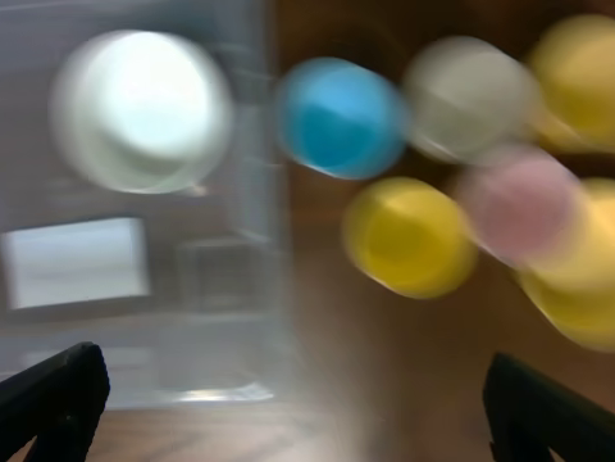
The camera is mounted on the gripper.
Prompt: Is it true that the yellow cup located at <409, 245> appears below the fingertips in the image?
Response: No.

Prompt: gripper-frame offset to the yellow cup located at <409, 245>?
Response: You'd move 8.4 cm to the right, 6.3 cm down and 19.4 cm forward.

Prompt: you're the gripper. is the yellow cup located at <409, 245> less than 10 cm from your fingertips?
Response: No

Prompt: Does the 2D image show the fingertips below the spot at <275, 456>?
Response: No.

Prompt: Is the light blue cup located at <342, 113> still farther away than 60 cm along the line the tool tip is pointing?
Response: No

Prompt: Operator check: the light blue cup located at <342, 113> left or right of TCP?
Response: Easy: right.

